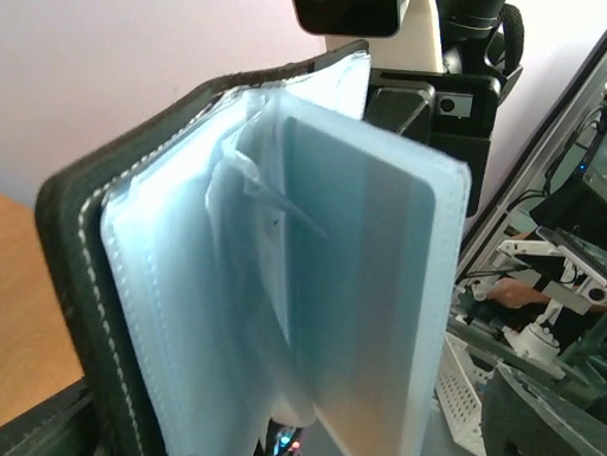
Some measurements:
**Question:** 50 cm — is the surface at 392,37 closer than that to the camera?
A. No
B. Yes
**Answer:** B

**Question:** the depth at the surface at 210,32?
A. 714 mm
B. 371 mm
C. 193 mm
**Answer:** A

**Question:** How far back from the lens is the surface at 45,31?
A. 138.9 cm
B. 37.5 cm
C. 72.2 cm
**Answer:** C

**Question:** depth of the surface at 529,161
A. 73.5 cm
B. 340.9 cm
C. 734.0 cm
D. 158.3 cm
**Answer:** A

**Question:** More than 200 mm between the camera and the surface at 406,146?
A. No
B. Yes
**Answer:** A

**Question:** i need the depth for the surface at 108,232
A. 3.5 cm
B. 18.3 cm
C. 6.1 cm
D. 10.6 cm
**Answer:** C

